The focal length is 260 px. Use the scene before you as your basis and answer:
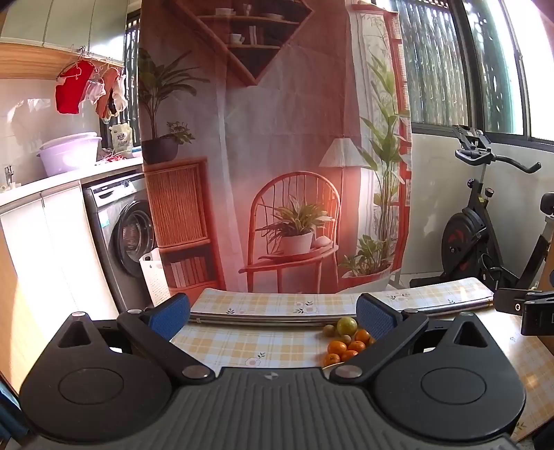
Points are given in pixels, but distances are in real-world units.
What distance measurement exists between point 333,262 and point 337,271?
0.07m

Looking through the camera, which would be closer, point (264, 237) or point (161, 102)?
point (161, 102)

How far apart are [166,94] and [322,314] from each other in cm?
80.5

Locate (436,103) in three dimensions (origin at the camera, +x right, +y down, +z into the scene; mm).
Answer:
(1189, -944, 1407)

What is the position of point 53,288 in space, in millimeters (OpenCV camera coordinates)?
(-977, 241, 834)

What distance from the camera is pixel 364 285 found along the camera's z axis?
4.163 feet

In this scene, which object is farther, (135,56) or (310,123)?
(135,56)

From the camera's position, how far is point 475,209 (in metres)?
1.09

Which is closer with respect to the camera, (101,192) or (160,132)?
(160,132)

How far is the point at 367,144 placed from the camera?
40.73 inches

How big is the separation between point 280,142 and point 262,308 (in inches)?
22.53

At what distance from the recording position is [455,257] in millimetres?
1266

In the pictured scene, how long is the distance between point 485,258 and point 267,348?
985mm

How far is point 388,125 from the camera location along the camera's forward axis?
105.5 centimetres

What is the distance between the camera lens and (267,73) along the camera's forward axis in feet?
2.59

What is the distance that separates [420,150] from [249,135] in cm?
117.6

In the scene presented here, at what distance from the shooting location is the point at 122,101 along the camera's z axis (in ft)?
4.24

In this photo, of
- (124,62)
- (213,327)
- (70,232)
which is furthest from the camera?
(124,62)

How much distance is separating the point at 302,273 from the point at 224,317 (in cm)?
54.3

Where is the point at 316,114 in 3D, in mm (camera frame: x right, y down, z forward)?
(172, -459, 903)

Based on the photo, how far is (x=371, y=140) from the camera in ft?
3.40

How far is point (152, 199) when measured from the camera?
2.564 ft

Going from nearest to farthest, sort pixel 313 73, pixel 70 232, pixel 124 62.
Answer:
pixel 313 73
pixel 70 232
pixel 124 62
